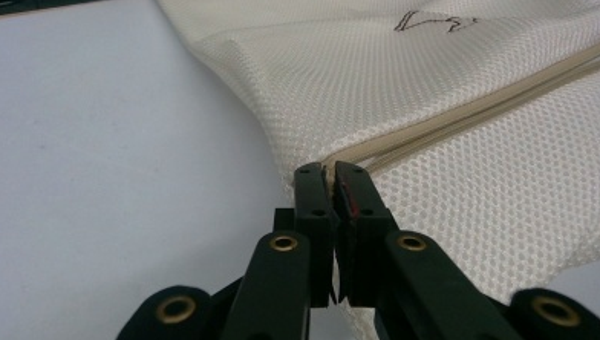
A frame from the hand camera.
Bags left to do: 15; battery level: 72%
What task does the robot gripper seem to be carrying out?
Zipping or unzipping a bag
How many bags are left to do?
15 bags
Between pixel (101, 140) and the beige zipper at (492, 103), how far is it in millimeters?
259 mm
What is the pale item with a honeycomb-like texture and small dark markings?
It is a white mesh bag.
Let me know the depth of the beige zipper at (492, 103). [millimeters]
198 mm
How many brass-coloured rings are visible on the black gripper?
Four
